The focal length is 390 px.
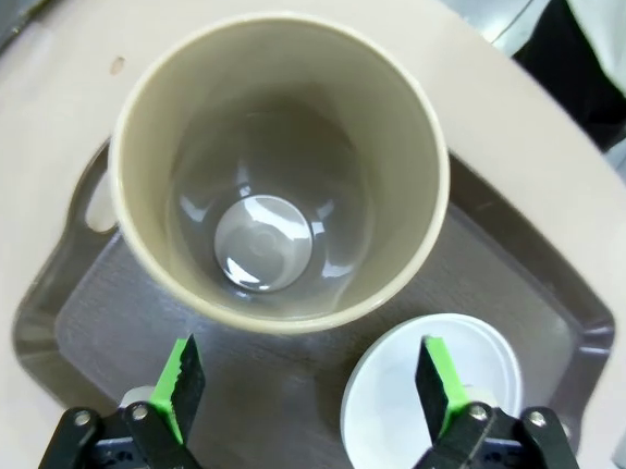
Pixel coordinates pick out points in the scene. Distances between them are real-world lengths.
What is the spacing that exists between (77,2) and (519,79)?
0.403m

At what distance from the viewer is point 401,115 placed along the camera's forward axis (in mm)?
112

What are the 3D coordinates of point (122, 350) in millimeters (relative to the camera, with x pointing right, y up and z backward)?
(-121, -74, -224)

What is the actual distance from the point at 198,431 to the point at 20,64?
0.318m

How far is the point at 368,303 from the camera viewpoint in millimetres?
90

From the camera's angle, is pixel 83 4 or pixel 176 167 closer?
pixel 176 167

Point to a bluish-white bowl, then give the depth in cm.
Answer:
[387, 399], 20.6 cm

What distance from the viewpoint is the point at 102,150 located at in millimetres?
211

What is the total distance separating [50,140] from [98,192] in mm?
62

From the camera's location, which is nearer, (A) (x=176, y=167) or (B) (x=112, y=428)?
(B) (x=112, y=428)

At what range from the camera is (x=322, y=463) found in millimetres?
233

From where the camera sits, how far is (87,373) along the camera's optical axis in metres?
0.218

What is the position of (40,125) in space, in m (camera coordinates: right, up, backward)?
(-0.203, 0.082, -0.238)

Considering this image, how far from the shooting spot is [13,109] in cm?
23.6

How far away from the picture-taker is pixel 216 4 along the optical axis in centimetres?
27.4

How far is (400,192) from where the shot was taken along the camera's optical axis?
0.414 feet

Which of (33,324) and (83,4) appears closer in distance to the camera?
(33,324)

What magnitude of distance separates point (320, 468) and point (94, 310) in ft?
0.597
